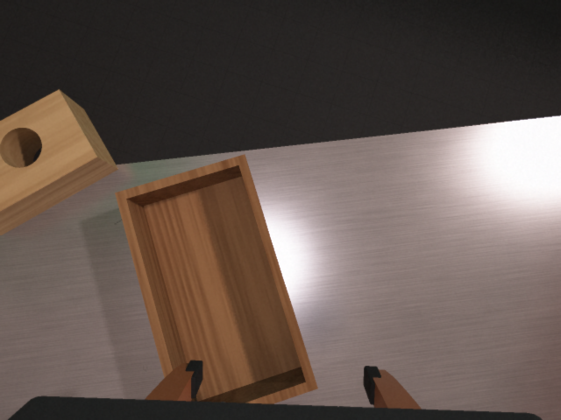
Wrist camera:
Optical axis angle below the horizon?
~83°
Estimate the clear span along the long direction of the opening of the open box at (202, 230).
~14 cm
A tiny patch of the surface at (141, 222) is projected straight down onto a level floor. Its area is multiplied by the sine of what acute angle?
~0°
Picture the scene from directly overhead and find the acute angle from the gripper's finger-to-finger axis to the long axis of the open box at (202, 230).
~71°
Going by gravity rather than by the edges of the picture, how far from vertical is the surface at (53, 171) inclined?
~90°
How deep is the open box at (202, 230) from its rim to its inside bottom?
~3 cm
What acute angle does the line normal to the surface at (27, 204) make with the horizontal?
~0°
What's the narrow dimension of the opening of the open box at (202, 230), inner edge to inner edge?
~7 cm
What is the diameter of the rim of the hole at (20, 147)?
~3 cm
